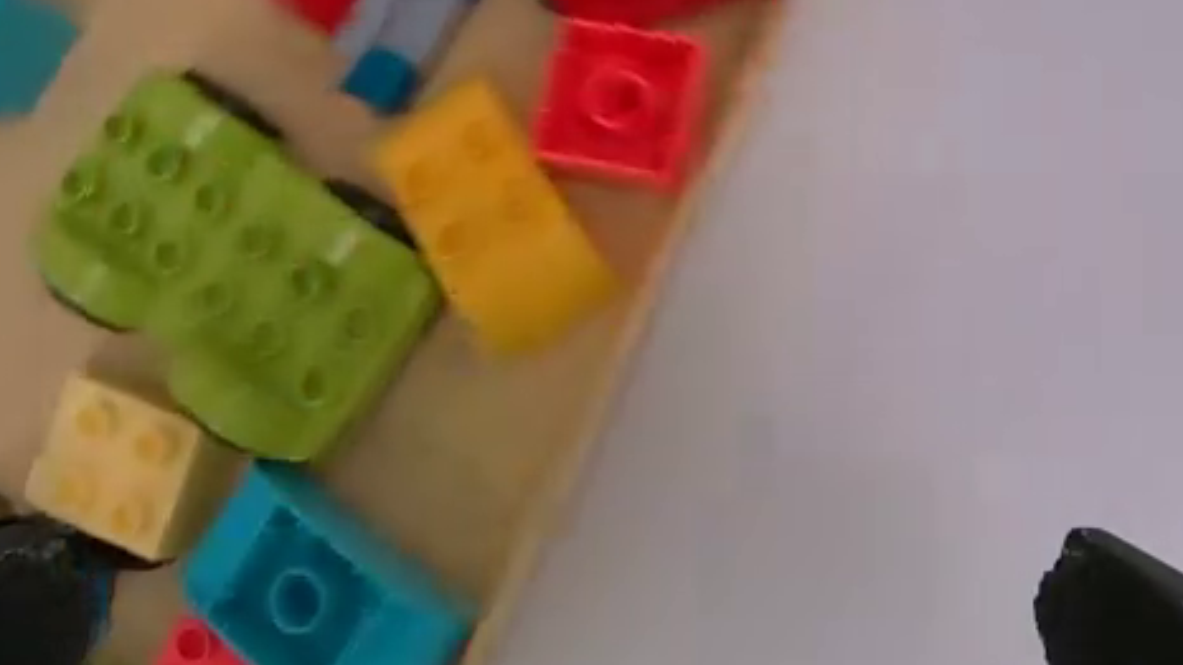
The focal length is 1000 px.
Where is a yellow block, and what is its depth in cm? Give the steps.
Location: (491, 214)
Endpoints: (418, 110), (560, 335)
Span in the image = sqrt((560 - 418)^2 + (335 - 110)^2) = 266 px
Actual span ≈ 6.0 cm
Depth = focal length * actual span / span in the image = 1000 * 6.0 / 266 = 22.6 cm
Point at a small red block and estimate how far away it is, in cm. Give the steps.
Location: (623, 102)
Endpoints: (545, 89), (702, 118)
Span in the image = sqrt((702 - 545)^2 + (118 - 89)^2) = 160 px
Actual span ≈ 3.4 cm
Depth = focal length * actual span / span in the image = 1000 * 3.4 / 160 = 21.2 cm
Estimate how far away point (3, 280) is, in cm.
26.2
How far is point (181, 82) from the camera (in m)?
0.233
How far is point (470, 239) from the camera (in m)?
0.214
